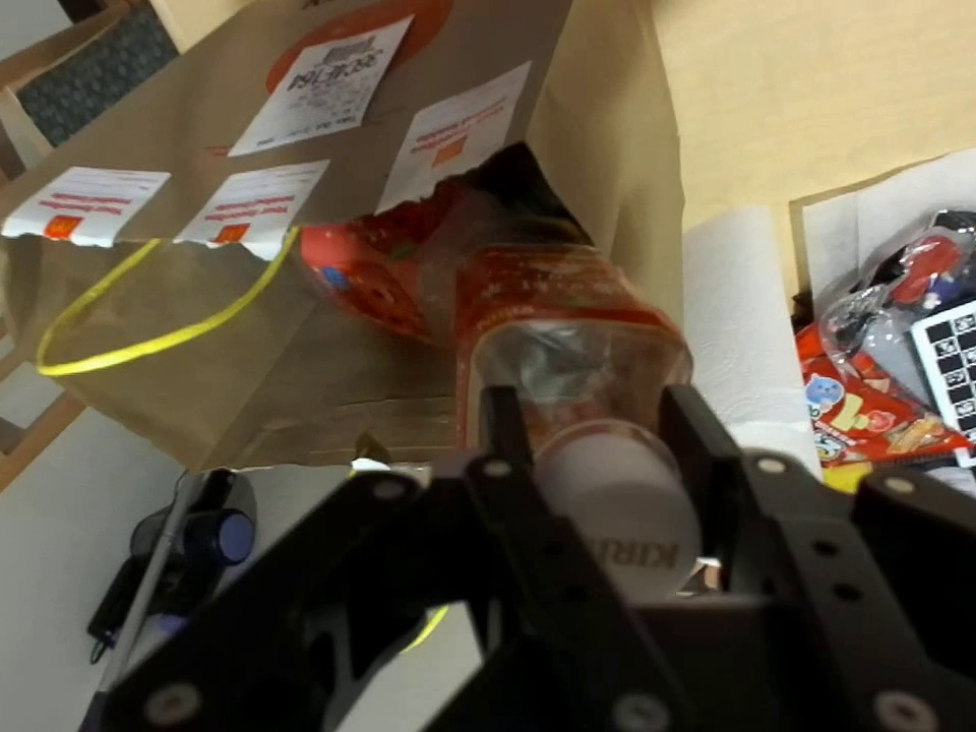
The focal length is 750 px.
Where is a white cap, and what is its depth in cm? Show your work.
Position in the image: (607, 476)
Edge pixels: (569, 429), (689, 577)
Span in the image = √((689 - 569)² + (577 - 429)²) = 191 px
Real span ≈ 3.6 cm
Distance = focal length · real span / span in the image = 750 · 3.6 / 191 = 14.1 cm
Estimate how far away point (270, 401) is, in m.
0.500
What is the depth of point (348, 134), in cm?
35.7
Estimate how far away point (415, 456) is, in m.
0.407
